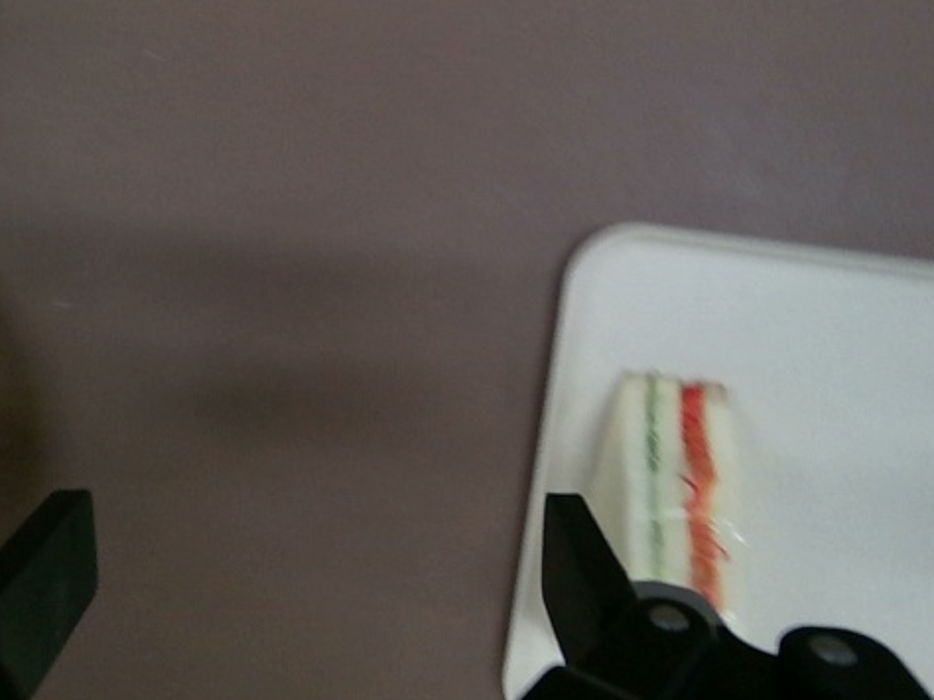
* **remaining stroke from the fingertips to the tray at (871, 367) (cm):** 19
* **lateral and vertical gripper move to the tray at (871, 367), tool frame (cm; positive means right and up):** (25, -3)
